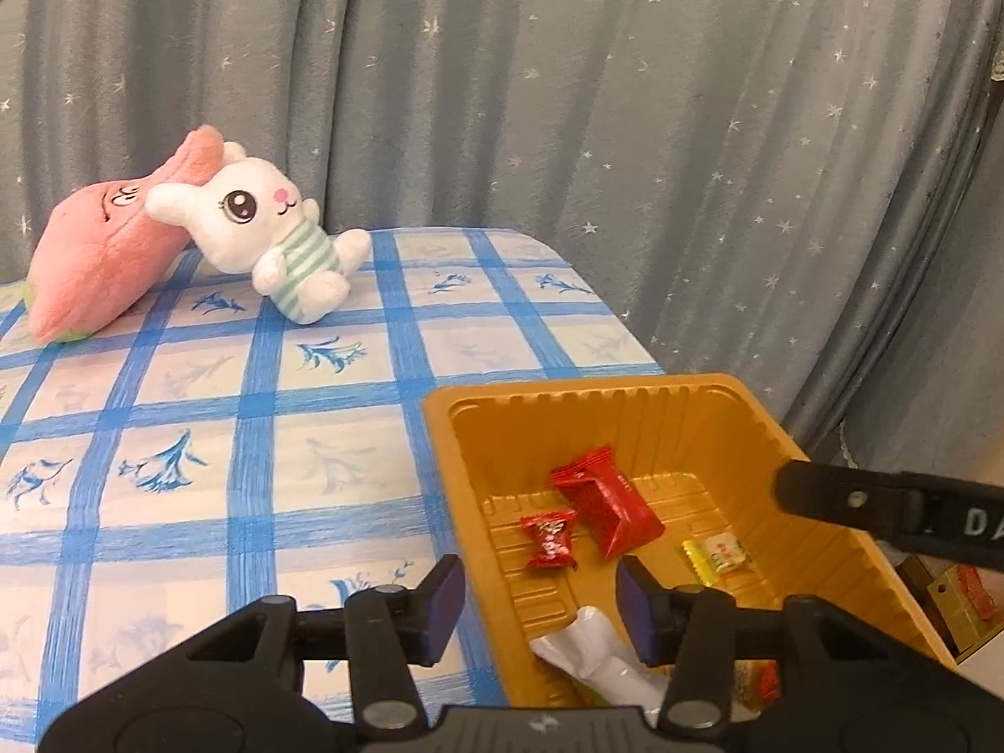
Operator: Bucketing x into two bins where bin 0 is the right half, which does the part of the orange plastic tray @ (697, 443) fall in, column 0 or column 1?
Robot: column 0
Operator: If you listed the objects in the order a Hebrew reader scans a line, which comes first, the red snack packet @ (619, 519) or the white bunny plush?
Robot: the red snack packet
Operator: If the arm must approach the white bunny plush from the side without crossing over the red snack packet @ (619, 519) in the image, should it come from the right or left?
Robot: left
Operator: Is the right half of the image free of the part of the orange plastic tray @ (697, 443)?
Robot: no
